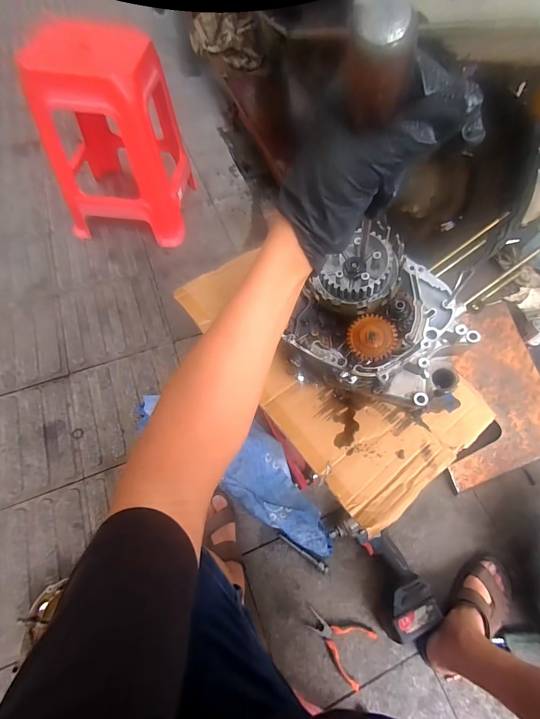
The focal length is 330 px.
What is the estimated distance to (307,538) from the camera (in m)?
0.74

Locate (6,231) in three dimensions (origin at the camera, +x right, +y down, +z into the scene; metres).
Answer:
(-1.006, -0.488, 1.256)

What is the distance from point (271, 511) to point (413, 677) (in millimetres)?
419

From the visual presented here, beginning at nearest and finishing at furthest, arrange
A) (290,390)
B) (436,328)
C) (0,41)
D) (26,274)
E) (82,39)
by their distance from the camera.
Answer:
(436,328) < (290,390) < (82,39) < (26,274) < (0,41)

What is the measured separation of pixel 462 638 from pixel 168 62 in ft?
8.21

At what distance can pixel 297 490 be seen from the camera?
76.4 cm

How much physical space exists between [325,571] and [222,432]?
2.090 ft

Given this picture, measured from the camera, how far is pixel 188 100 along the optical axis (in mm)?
1651

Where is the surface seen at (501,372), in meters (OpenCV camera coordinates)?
(0.628, 0.036, 0.892)

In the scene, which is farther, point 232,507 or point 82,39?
point 82,39

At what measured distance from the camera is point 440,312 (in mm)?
444

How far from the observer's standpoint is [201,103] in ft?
5.37

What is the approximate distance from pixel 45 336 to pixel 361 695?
1.19 metres

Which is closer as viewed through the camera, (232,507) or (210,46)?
(232,507)

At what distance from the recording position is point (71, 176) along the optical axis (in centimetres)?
99.4

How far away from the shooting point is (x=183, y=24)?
66.47 inches

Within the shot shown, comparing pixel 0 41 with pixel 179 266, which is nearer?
pixel 179 266

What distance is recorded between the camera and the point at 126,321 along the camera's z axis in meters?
1.00

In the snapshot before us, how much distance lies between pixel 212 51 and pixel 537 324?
5.450 ft

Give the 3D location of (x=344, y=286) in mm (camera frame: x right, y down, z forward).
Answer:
(102, -100, 448)

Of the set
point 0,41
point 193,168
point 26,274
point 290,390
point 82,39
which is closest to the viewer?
point 290,390

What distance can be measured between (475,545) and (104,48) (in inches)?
63.91

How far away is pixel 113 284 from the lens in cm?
104.9
